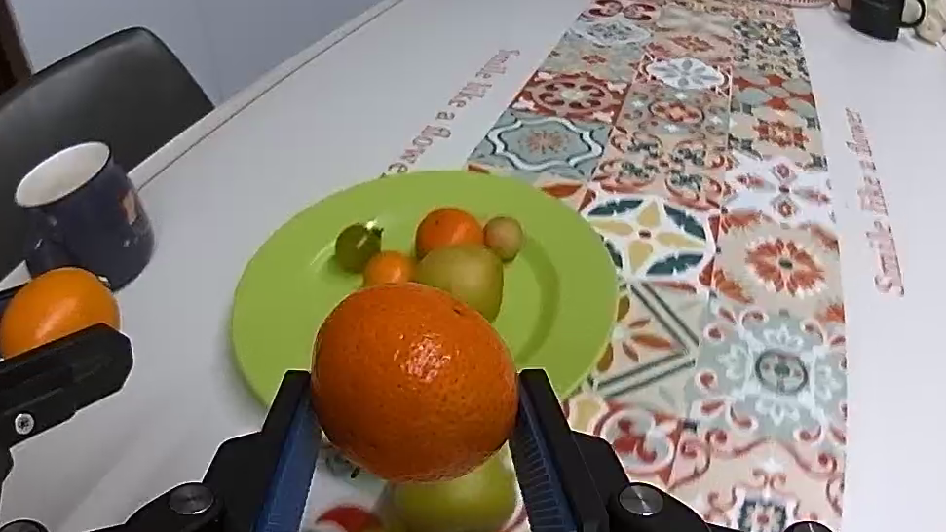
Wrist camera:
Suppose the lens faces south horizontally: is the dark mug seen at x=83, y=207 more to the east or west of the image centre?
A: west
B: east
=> B
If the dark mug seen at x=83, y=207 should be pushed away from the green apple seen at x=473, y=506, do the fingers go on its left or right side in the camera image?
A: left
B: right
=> B
